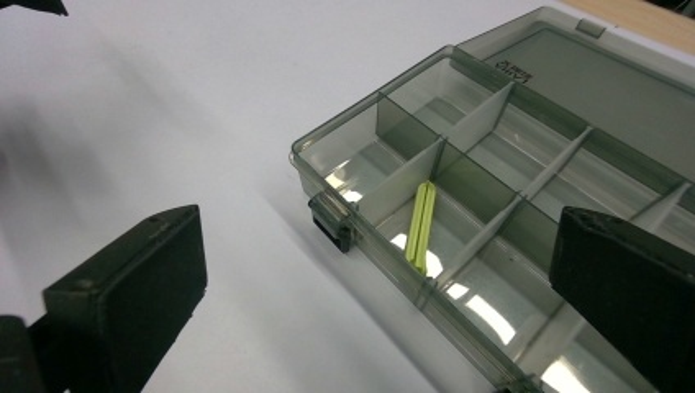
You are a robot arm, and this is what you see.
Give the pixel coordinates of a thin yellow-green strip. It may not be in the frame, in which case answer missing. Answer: <420, 225>
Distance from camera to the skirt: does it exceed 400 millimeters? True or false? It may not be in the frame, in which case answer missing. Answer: missing
